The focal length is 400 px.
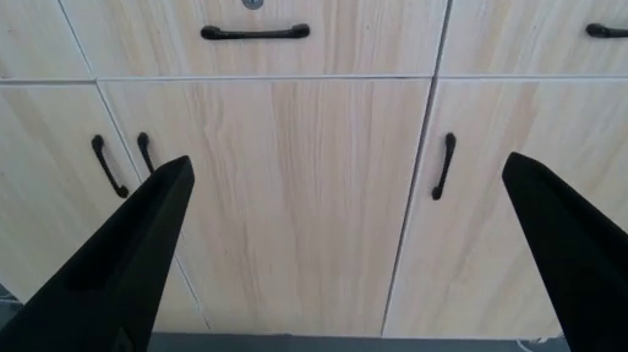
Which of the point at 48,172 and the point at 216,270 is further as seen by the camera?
the point at 216,270

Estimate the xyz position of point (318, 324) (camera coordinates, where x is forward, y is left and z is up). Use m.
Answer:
(0.990, -0.011, -0.371)

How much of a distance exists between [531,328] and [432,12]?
0.900 m

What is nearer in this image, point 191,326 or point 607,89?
point 607,89

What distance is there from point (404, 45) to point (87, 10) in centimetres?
33.8

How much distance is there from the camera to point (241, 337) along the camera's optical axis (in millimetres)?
1040

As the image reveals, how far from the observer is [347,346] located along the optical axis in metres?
1.014

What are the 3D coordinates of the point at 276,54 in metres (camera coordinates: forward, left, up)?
(0.457, 0.043, 0.137)

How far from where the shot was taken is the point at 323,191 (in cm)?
62.5

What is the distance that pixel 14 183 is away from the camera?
634 mm

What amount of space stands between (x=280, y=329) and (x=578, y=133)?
79.2 cm

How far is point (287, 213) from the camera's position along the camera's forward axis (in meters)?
0.664

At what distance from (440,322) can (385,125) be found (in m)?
0.645

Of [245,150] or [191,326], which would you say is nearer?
[245,150]

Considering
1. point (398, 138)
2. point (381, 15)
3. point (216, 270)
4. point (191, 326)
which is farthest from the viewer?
point (191, 326)

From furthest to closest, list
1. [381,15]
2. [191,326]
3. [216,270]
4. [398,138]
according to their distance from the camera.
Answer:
[191,326] → [216,270] → [398,138] → [381,15]

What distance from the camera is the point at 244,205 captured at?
2.141ft

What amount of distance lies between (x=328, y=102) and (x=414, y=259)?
0.401 meters

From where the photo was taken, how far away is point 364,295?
870mm

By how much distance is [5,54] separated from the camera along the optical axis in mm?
466

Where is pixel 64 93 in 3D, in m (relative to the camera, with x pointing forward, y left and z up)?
(0.502, 0.309, 0.102)

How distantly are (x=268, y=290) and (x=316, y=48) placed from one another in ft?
1.896

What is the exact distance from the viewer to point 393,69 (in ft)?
1.537
